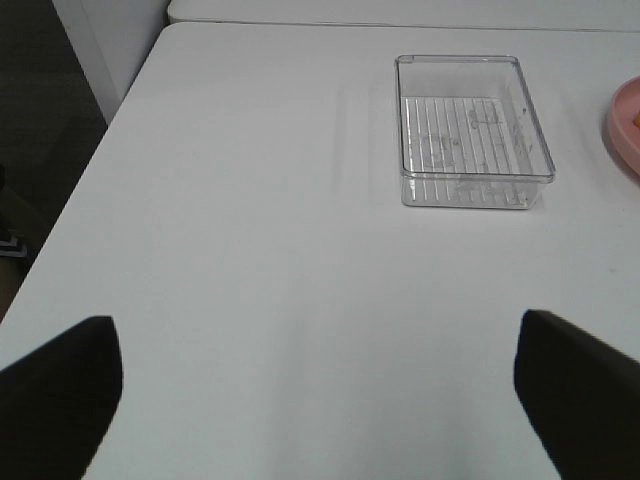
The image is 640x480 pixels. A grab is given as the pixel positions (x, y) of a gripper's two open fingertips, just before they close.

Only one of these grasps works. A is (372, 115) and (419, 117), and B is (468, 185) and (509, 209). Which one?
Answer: A

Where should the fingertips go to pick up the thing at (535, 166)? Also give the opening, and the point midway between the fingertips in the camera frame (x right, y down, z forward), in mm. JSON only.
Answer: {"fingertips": [[494, 122], [548, 123]], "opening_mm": 54, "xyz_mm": [211, -98, 515]}

